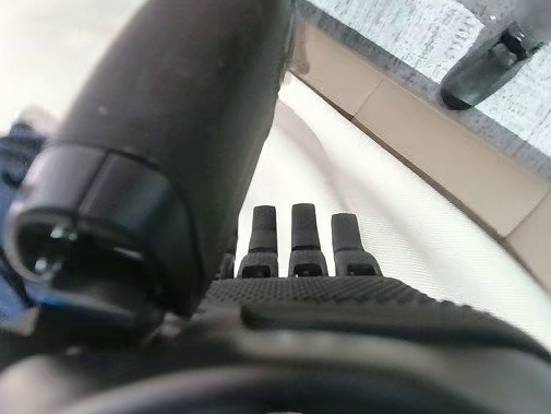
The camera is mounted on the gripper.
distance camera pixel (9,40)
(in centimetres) 38.8
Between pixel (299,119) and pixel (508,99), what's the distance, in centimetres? 50.0
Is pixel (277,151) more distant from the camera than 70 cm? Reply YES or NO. NO
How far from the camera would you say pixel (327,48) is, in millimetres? 475
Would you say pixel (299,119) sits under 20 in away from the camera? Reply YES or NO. YES
